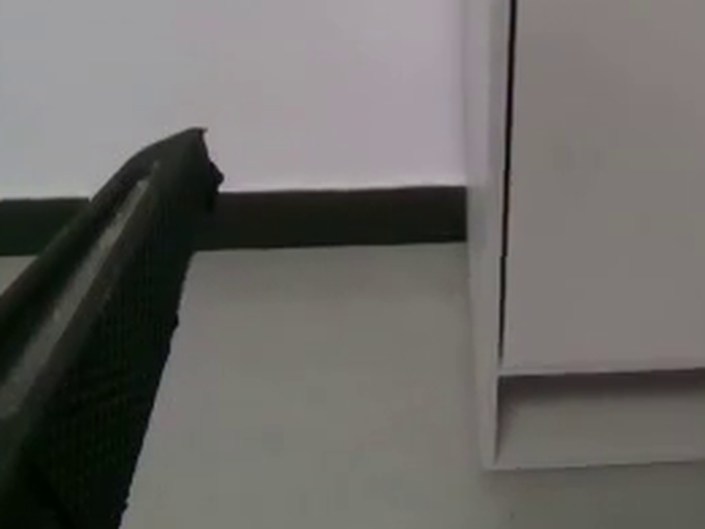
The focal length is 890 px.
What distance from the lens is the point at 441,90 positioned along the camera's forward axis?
0.639 m

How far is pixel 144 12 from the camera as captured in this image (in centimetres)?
60.6

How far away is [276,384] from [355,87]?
0.731ft

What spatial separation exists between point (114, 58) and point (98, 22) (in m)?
0.027

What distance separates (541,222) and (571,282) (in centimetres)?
4.9

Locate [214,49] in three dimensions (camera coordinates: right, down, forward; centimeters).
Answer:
(-9.5, -15.1, 62.4)

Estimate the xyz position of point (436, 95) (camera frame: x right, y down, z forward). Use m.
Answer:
(0.062, -0.125, 0.641)

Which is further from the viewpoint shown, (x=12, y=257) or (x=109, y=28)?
(x=12, y=257)

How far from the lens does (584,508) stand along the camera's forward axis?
57.6cm

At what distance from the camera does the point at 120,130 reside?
67.6 centimetres

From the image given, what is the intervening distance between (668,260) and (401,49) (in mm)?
263

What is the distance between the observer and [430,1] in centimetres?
58.9

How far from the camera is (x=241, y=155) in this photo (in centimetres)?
68.5

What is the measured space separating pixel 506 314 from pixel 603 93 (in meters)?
0.148

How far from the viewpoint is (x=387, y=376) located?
0.653m

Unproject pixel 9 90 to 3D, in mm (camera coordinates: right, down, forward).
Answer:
(-241, -126, 655)

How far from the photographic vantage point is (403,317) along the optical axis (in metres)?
0.683

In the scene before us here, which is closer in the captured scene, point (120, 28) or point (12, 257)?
point (120, 28)

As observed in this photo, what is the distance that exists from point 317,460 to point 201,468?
7.8cm

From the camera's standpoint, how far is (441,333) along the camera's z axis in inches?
26.46
